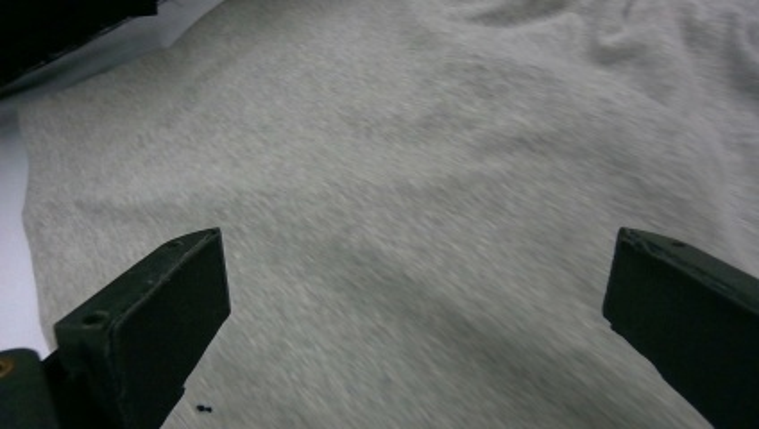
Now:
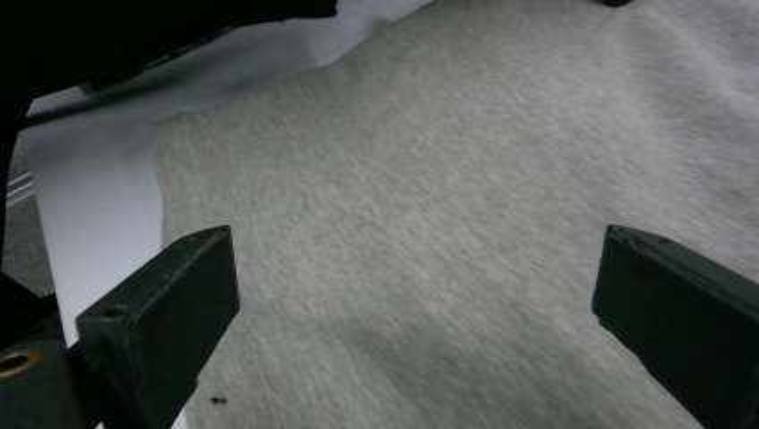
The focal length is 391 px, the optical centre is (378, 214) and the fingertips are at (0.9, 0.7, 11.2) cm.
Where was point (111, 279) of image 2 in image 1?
out of view
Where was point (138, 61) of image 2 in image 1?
[16, 66]
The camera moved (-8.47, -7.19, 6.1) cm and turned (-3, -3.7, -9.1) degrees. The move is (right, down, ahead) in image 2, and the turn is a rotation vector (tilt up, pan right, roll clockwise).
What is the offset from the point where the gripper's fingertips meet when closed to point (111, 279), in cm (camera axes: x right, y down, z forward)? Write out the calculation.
Same point in image 1: out of view, so can't triangulate
Depth by eye ≈ 16.1 cm
Right of the camera = (x - centre x) × depth / focal length = (111 - 378) × 16.1 / 391 = -11.0 cm
Down from the camera = (y - centre y) × depth / focal length = (279 - 214) × 16.1 / 391 = 2.7 cm
From the fingertips = (right, down, depth) - fingertips = (-11.0, 2.7, 16.1) - (0.9, 0.7, 11.2) = (-11.9, 2.0, 4.9) cm
Between the fingers? no
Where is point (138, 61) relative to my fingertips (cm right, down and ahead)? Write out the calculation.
Same point in image 1: (16, 66)
Lens distortion: small
Corrected for the turn = (16, 66) rotated by (3, 3.7, 9.1) degrees = (80, -2)
Disparity in y = -2 - 61 = -63 px
Pixels from centre = -2 - 214 = -216 px
Depth = (focal length × move down - pixels from centre × move ahead) / disparity = (391 × (-7.19) - (-216) × 6.1) / (-63) = (-2811.29 - (-1317.6)) / (-63) = -1493.69 / (-63) = 23.7 cm
Right of the camera ≈ -14.7 cm
Down from the camera ≈ -9.4 cm
From the fingertips = (right, down, depth) - fingertips = (-14.7, -9.4, 23.7) - (0.9, 0.7, 11.2) = (-15.6, -10.1, 12.5) cm
Between the fingers? no
